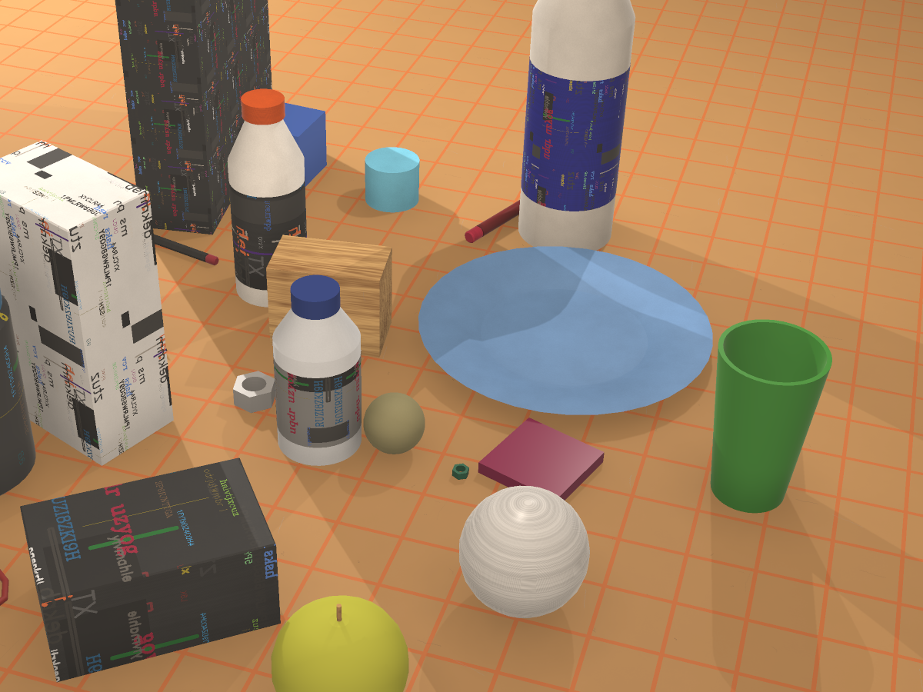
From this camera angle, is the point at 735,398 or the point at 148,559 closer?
the point at 148,559

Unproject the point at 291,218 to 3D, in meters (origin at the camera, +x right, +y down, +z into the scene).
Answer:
(-0.122, -0.091, 1.017)

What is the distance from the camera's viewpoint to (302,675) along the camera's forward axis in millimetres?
701

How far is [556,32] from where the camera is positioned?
102.5cm

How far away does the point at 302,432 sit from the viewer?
0.894 m

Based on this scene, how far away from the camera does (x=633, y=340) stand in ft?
3.371

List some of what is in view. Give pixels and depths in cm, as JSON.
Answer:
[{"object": "bottle", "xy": [264, 191], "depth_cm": 99.6}, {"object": "plate", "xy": [565, 331], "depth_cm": 103.4}]

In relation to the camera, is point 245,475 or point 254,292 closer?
point 245,475

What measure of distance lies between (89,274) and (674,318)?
42.9 centimetres

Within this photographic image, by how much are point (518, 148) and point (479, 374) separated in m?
0.357

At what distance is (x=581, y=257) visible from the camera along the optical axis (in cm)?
110.1

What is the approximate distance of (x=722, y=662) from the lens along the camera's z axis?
0.786 m

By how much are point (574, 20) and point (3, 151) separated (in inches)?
20.87

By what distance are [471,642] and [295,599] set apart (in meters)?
0.105

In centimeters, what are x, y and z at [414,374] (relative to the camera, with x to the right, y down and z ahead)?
(-3.3, 2.0, 99.2)

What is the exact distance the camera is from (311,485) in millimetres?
893

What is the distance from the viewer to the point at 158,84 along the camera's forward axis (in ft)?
3.482

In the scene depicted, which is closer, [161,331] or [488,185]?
[161,331]
